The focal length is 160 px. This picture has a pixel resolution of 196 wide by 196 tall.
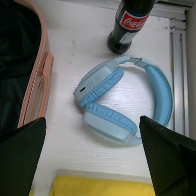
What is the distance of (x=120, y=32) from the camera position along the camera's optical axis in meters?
0.33

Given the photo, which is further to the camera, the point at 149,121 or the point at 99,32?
the point at 99,32

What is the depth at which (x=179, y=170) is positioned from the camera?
3.00 inches

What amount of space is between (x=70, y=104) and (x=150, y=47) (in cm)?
26.0

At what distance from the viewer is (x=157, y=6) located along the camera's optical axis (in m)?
0.48

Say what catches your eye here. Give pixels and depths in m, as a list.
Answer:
- yellow cloth [101,185]: 0.331 m
- pink suitcase [34,90]: 0.264 m
- silver slotted metal rail [178,73]: 0.455 m
- white table [69,45]: 0.407 m
- dark cola bottle [130,22]: 0.292 m

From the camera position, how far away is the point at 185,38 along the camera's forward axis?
0.48 meters

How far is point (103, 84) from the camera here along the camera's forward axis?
1.009 feet

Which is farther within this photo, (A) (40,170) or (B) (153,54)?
(B) (153,54)

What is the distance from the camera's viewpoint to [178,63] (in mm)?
461

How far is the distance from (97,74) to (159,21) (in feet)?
0.94

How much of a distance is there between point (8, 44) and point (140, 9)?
29.6cm

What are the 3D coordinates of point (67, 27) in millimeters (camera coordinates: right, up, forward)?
(-79, 181, 414)

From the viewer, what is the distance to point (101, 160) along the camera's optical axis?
1.200ft

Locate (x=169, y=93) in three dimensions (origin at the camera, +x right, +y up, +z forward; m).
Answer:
(0.167, 0.011, 0.376)

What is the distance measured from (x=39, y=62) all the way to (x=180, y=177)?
260 millimetres

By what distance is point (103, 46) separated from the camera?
16.46 inches

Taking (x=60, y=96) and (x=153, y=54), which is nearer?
(x=60, y=96)
